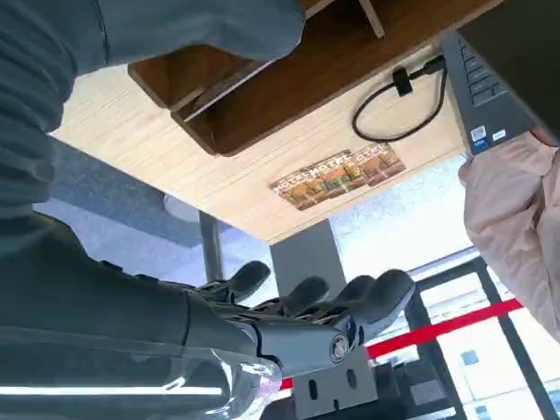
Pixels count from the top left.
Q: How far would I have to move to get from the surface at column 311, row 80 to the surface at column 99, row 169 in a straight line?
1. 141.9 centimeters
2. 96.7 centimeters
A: 1.
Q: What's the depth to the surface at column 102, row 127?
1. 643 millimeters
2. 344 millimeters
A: 2.
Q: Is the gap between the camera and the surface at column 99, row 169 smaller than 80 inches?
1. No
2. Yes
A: 2.
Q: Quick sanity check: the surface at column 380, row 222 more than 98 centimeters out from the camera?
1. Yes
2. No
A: 1.
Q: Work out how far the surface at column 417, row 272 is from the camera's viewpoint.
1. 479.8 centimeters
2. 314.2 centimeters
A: 2.
